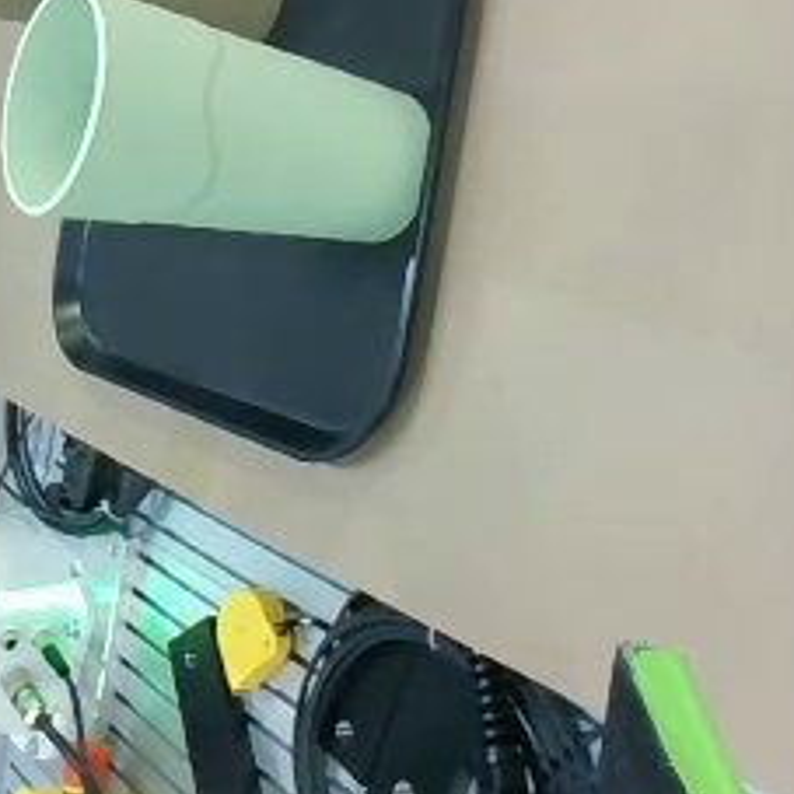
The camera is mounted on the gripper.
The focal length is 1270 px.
### Give your best guess for how wide the mint cup at <148, 117> is.
[A] 71 millimeters
[B] 287 millimeters
[C] 143 millimeters
[A] 71 millimeters

### The mint cup at <148, 117> — how long is it?
[A] 97 millimeters
[B] 171 millimeters
[B] 171 millimeters

### Which one is closer up, the tray at <281, 337> or the mint cup at <148, 117>?
[A] the mint cup
[B] the tray
[A] the mint cup

